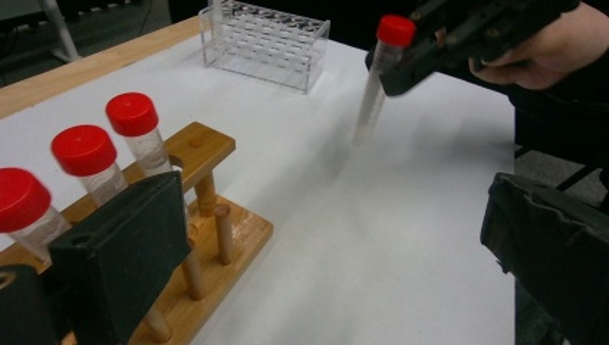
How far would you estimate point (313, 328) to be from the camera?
20.9 centimetres

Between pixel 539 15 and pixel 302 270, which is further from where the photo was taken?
pixel 302 270

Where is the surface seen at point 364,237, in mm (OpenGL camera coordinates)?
(50, -55, -265)

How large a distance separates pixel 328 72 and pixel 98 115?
30.7cm

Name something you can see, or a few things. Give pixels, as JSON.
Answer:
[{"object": "clear rack", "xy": [266, 43]}]

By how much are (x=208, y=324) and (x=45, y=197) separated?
0.438ft

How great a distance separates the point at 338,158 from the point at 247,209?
11.5 centimetres

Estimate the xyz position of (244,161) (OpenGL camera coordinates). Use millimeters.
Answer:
(-60, 12, -316)

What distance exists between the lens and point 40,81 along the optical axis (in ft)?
1.337

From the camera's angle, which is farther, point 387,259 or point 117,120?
point 387,259

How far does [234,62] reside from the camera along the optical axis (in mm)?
435

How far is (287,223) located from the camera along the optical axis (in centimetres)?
26.8

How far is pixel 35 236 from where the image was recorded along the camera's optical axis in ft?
0.379

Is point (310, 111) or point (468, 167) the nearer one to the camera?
point (468, 167)

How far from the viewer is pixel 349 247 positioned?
25.7 centimetres

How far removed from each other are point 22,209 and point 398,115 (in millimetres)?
382

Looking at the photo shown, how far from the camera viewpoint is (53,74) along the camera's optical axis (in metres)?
0.423

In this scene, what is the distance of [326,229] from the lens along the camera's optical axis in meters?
0.268
